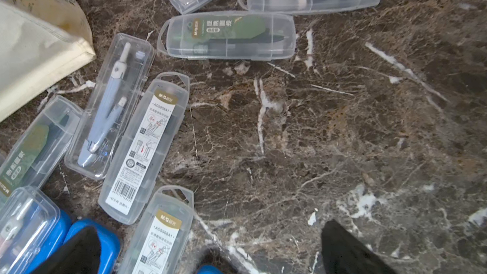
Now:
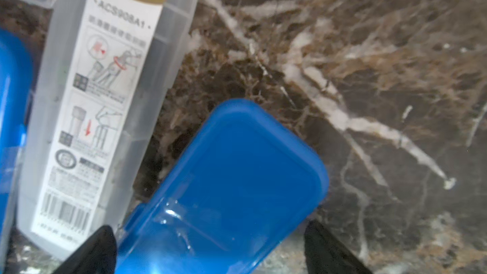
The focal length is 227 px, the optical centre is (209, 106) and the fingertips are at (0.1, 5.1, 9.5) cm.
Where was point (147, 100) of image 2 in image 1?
[170, 268]
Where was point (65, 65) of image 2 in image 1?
[138, 250]
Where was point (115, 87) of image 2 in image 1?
[157, 261]
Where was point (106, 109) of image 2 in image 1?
[153, 271]
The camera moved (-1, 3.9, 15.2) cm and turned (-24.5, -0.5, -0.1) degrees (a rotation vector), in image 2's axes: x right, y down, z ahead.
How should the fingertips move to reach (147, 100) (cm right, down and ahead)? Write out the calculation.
In image 1: (170, 268)
Lens distortion: small, but non-square pixels can throw off triangulation
Depth ≈ 8.1 cm
Right of the camera = (x - centre x) × depth / focal length = (147 - 209) × 8.1 / 227 = -2.2 cm
Down from the camera = (y - centre y) × depth / focal length = (100 - 106) × 8.1 / 227 = -0.2 cm
Offset = (right, down, depth) - fingertips = (-2.2, -0.2, 8.1) - (0.1, 5.1, 9.5) = (-2.3, -5.3, -1.4) cm
Between the fingers? no
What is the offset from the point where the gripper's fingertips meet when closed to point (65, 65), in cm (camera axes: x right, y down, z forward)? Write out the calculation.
In image 1: (138, 250)
Lens distortion: small
Corrected for the turn = (138, 250) rotated by (24.5, 0.5, 0.1) degrees = (150, 137)
Disparity in x = 150 - 65 = 85 px
Pixels from centre = 150 - 209 = -59 px
Depth = (focal length × move right - pixels from centre × move ahead) / disparity = (227 × (-1) - (-59) × 15.2) / 85 = (-227 - (-896.8)) / 85 = 669.8 / 85 = 7.9 cm
Right of the camera = (x - centre x) × depth / focal length = (65 - 209) × 7.9 / 227 = -5.0 cm
Down from the camera = (y - centre y) × depth / focal length = (65 - 106) × 7.9 / 227 = -1.4 cm
Offset = (right, down, depth) - fingertips = (-5.0, -1.4, 7.9) - (0.1, 5.1, 9.5) = (-5.1, -6.5, -1.6) cm
Between the fingers? no
